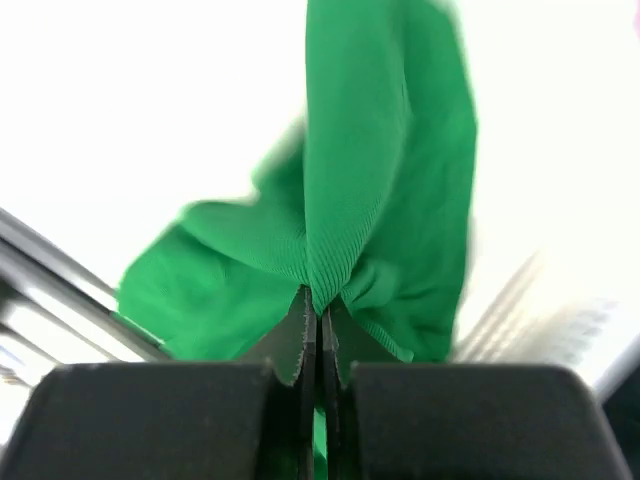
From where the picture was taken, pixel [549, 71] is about 277 millimetres away.
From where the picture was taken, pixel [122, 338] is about 310 millimetres away.
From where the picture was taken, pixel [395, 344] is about 282 millimetres away.
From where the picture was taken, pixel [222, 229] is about 263 millimetres away.
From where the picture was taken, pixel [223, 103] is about 286 millimetres away.
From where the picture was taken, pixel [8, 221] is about 306 millimetres away.
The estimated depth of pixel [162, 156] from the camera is 291 millimetres.
